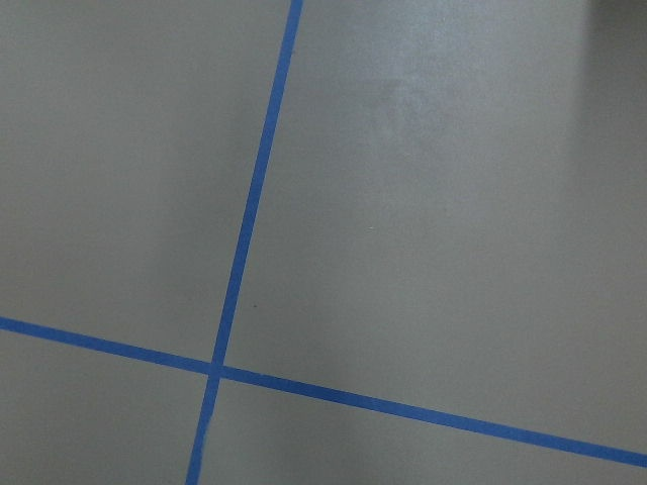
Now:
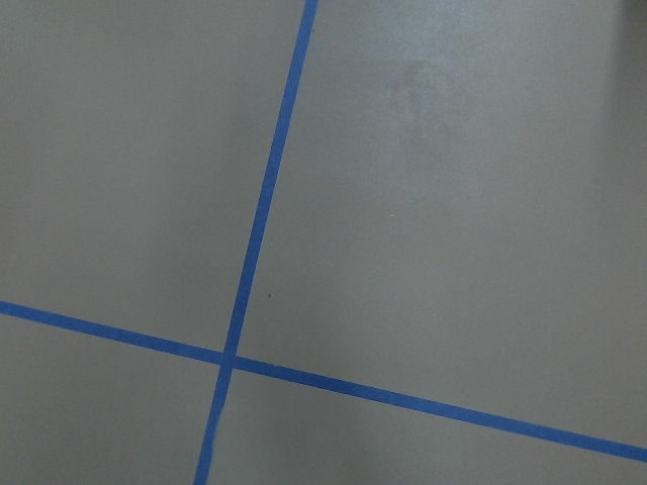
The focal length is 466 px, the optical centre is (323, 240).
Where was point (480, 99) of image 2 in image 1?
[454, 115]
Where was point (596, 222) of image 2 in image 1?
[568, 231]
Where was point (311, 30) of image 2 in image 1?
[292, 52]
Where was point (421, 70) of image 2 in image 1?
[397, 88]
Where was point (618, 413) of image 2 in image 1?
[592, 415]
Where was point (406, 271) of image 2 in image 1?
[387, 281]
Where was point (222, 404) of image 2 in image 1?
[211, 413]
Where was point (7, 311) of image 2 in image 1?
[1, 326]
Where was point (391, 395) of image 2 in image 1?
[374, 401]
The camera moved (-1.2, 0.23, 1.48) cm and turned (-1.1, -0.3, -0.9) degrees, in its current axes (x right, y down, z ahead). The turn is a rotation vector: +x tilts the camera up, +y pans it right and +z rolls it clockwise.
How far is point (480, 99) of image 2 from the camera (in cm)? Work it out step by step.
Match in image 1: (454, 115)
Lens distortion: small
Without the rotation = (454, 115) rotated by (1.1, 0.3, 0.9) degrees = (459, 107)
Parallax in x = 459 - 480 = -21 px
Pixels from centre = 459 - 323 = 136 px
Depth = (focal length × move right - pixels from centre × move ahead) / parallax = (466 × (-1.2) - 136 × 1.48) / (-21) = (-559.2 - 201.28) / (-21) = -760.48 / (-21) = 36.2 cm
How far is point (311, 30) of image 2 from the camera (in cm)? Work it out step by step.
Match in image 1: (292, 52)
Lens distortion: small
Without the rotation = (292, 52) rotated by (1.1, 0.3, 0.9) degrees = (297, 41)
Parallax in x = 297 - 311 = -14 px
Pixels from centre = 297 - 323 = -26 px
Depth = (focal length × move right - pixels from centre × move ahead) / parallax = (466 × (-1.2) - (-26) × 1.48) / (-14) = (-559.2 - (-38.48)) / (-14) = -520.72 / (-14) = 37.2 cm
